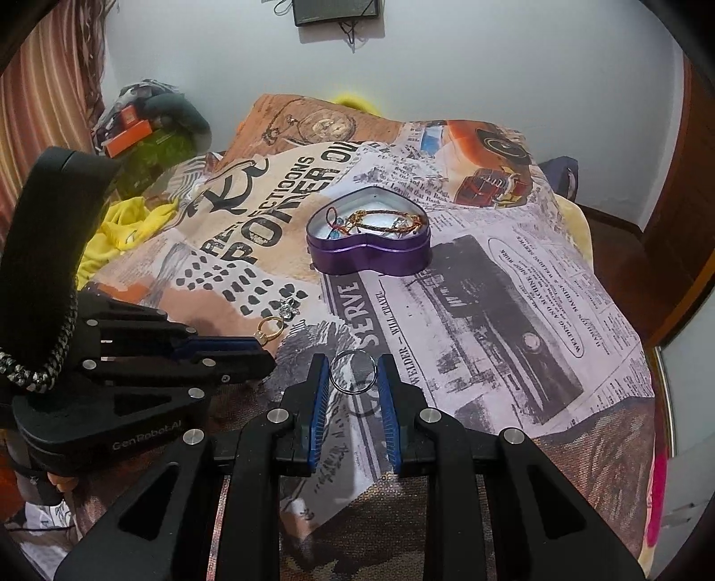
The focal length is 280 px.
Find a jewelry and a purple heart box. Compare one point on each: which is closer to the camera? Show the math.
Jewelry: at (348, 351), depth ≈ 16.5 cm
Purple heart box: at (368, 250), depth ≈ 21.1 cm
Comparison: 16.5 < 21.1
Closer to the camera: jewelry
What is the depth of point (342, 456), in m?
0.121
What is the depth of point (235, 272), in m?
0.218
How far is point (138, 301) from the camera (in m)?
0.171
